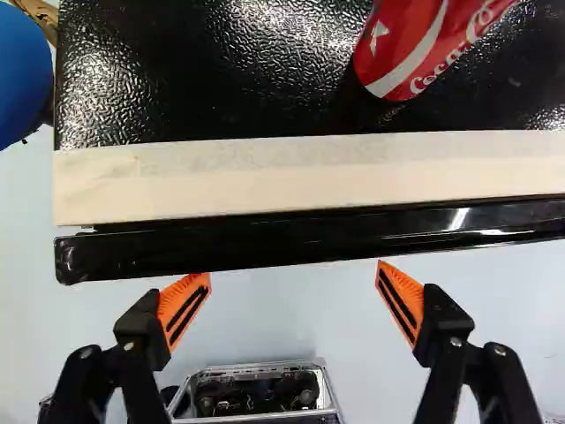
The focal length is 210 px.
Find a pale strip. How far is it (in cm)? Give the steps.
Location: (216, 177)
Edge pixels: (306, 137), (311, 209)
Apparent span = sqrt((311 - 306)^2 + (209 - 137)^2) = 72 px
Physical span: about 4.9 cm
Depth = focal length * physical span / apparent span = 210 * 4.9 / 72 = 14.3 cm
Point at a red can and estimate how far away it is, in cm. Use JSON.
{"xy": [412, 39], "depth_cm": 10.1}
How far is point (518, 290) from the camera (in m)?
1.019
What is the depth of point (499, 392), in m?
0.084
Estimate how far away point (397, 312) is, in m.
0.144
